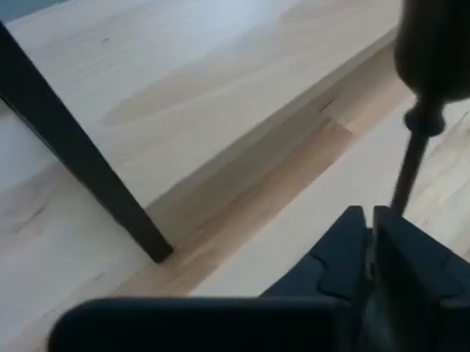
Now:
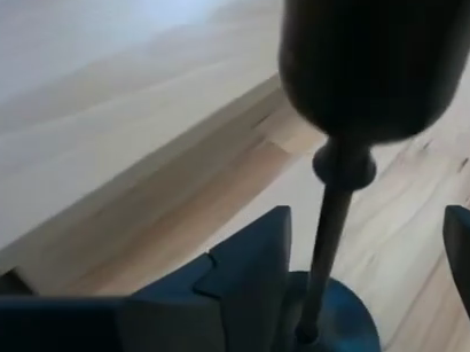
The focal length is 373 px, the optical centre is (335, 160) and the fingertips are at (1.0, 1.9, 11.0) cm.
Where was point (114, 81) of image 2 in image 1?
[208, 76]
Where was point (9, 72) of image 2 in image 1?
[132, 72]
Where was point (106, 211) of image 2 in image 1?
[214, 178]
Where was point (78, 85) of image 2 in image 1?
[182, 80]
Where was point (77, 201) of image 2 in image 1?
[195, 170]
